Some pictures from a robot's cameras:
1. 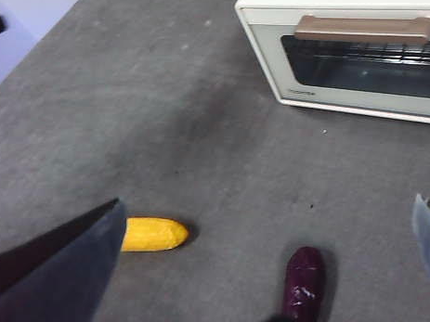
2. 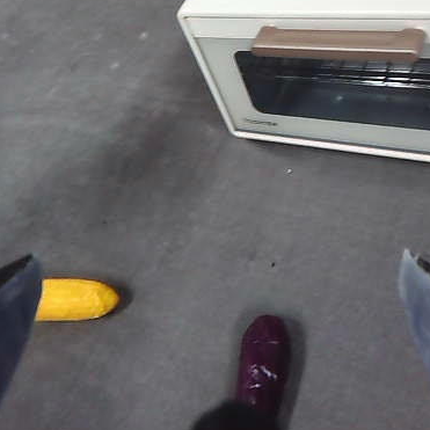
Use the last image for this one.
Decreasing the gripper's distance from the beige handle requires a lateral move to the right.
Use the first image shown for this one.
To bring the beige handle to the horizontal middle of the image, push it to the left.
